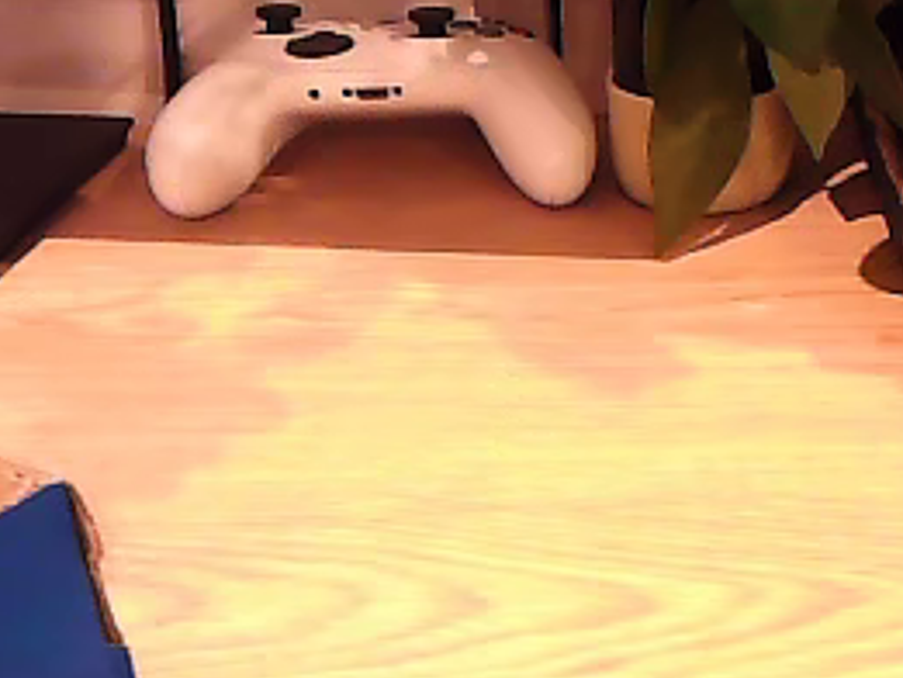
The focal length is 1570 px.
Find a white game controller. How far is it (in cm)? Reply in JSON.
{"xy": [302, 74], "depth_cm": 56.3}
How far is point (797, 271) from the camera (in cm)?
51.2
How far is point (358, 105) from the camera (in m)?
0.57
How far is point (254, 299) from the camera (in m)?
0.51
